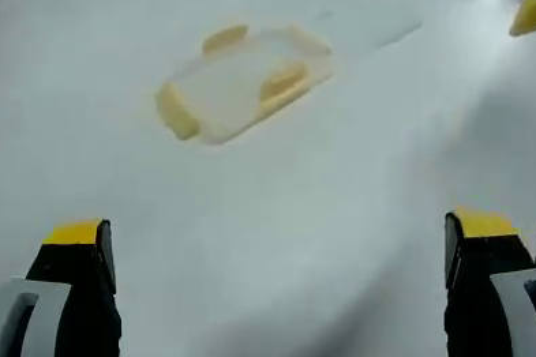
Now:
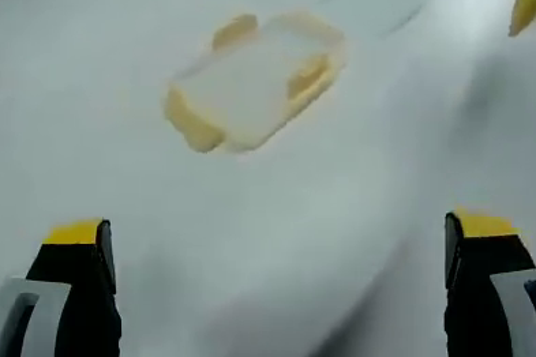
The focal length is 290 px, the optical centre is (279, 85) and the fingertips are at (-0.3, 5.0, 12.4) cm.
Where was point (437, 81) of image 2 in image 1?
[417, 95]
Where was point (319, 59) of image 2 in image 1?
[297, 67]
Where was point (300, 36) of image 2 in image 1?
[288, 46]
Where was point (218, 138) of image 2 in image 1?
[194, 129]
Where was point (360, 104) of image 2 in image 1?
[332, 111]
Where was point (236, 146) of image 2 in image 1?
[213, 139]
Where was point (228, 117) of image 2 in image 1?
[208, 113]
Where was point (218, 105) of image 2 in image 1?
[202, 103]
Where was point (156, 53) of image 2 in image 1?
[156, 55]
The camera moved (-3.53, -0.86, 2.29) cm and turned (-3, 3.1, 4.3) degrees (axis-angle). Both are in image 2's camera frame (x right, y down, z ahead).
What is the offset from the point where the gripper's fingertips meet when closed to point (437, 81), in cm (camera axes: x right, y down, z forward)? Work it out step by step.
Same point in image 1: (417, 95)
Lens distortion: too large to triangulate
Depth ≈ 28.9 cm
Right of the camera ≈ 17.5 cm
Down from the camera ≈ -0.5 cm
From the fingertips = (right, down, depth) - fingertips = (17.5, -0.5, 28.9) - (-0.3, 5.0, 12.4) = (17.8, -5.5, 16.5) cm
Would closing now pinch that exact spot? no
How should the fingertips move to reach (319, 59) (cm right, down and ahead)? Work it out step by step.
Same point in image 1: (297, 67)
Lens distortion: small
Corrected for the turn = (297, 67) rotated by (3, -3.1, -4.3) degrees = (279, 51)
Parallax in x = 279 - 319 = -40 px
Pixels from centre = 279 - 279 = 0 px
Depth = (focal length * move right - pixels from centre * move ahead) / parallax = (290 * (-3.53) - 0 * 2.29) / (-40) = (-1023.7 - 0) / (-40) = -1023.7 / (-40) = 25.6 cm
Right of the camera = (x - centre x) * depth / focal length = (319 - 279) * 25.6 / 290 = 3.5 cm
Down from the camera = (y - centre y) * depth / focal length = (59 - 85) * 25.6 / 290 = -2.3 cm
From the fingertips = (right, down, depth) - fingertips = (3.5, -2.3, 25.6) - (-0.3, 5.0, 12.4) = (3.8, -7.3, 13.2) cm
Would closing now pinch that exact spot? no
